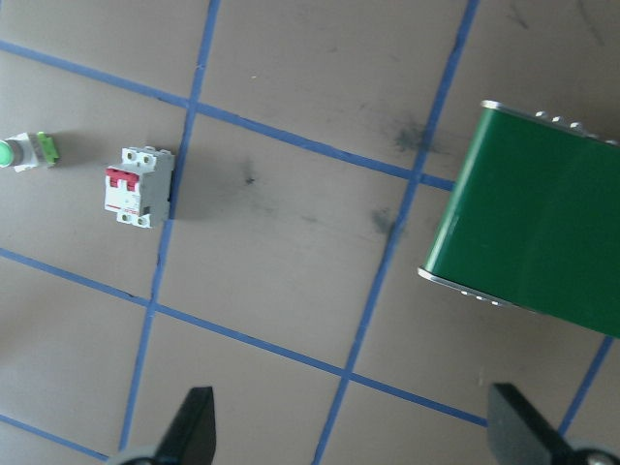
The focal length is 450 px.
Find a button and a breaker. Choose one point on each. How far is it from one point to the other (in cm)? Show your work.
Button: at (24, 152), depth: about 46.8 cm
Breaker: at (140, 185), depth: about 43.2 cm
Offset across the image: about 14.2 cm
Depth offset = 46.8 - 43.2 = 3.6 cm
Distance = sqrt(offset across the image^2 + depth offset^2) = sqrt(14.2^2 + 3.6^2) = 14.6 cm
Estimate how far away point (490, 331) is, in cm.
47.8
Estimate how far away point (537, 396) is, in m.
0.486
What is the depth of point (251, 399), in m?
0.540
